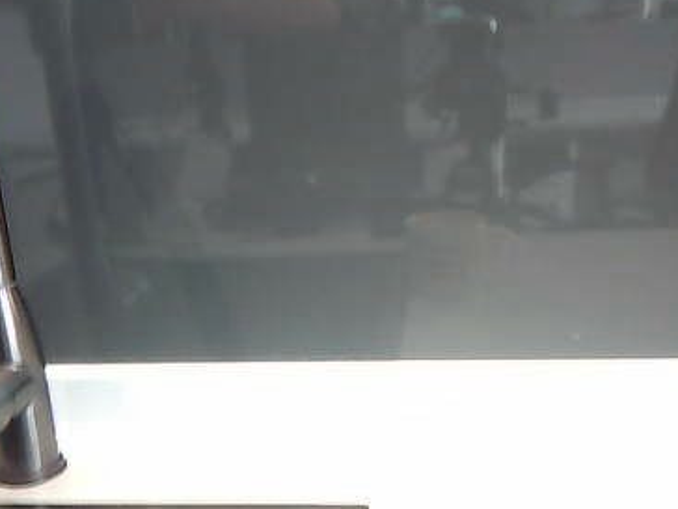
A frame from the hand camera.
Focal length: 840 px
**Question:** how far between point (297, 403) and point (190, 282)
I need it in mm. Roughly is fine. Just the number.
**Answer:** 125

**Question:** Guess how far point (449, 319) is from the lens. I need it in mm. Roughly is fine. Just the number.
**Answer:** 645

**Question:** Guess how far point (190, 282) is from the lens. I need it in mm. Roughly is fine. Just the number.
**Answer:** 667

